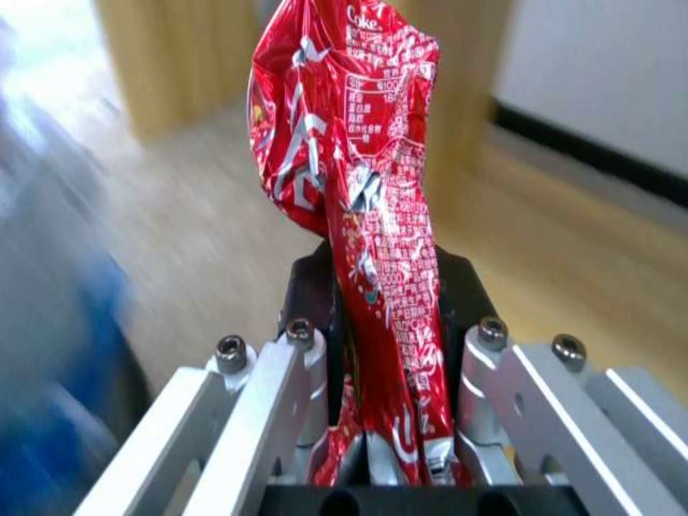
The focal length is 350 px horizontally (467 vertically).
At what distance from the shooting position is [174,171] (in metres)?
0.783

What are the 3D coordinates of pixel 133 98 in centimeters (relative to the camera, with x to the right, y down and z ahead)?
(-47.9, -27.1, 78.5)

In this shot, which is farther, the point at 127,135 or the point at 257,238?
the point at 127,135

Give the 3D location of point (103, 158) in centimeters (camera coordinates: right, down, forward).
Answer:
(-56.8, -17.4, 81.3)

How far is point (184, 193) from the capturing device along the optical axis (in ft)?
2.425

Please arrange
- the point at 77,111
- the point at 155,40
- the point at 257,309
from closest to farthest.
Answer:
1. the point at 257,309
2. the point at 155,40
3. the point at 77,111

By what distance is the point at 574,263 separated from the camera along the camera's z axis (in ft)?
1.654

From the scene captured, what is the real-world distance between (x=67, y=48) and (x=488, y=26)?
1391 millimetres

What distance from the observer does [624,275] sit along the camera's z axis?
491 millimetres

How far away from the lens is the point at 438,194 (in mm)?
558

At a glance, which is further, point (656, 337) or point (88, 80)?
point (88, 80)

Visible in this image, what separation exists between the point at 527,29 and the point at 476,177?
0.375m

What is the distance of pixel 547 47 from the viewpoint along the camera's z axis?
0.781m

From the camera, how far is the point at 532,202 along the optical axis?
1.918ft

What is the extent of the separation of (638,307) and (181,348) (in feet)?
2.109

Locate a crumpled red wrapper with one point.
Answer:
(357, 216)

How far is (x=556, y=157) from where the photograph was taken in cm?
83.1

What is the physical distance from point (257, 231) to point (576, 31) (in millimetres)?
743
